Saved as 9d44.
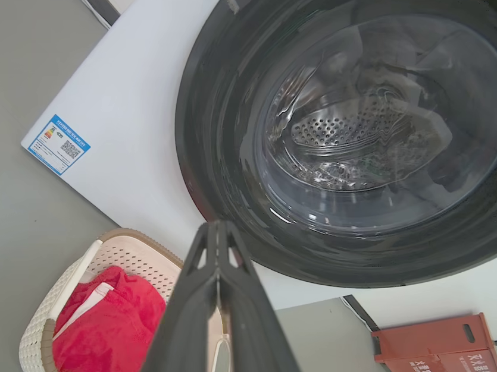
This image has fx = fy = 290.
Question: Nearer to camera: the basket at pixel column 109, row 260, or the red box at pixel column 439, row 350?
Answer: basket

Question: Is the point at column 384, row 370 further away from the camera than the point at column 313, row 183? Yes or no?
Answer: Yes.

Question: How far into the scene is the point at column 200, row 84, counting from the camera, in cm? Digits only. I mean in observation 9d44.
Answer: 34.1

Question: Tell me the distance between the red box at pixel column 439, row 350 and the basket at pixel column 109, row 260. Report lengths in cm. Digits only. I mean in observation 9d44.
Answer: 127.1

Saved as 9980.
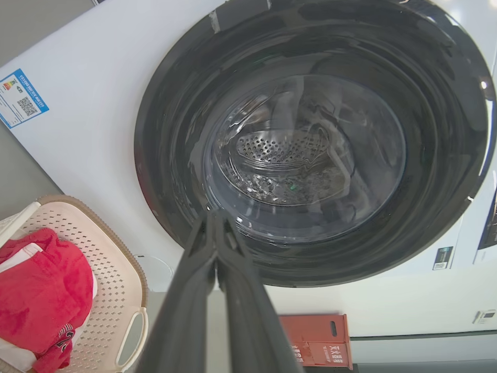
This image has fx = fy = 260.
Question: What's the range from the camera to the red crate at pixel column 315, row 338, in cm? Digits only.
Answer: 126.5

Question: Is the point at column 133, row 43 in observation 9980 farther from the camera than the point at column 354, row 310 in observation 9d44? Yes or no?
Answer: No.

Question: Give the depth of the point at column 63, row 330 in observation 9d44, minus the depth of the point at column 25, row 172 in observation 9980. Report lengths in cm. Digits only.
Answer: -5.8

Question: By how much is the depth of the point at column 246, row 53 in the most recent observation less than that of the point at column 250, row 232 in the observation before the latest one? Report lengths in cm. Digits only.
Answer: 17.1

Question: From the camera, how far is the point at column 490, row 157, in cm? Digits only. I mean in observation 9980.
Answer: 33.2

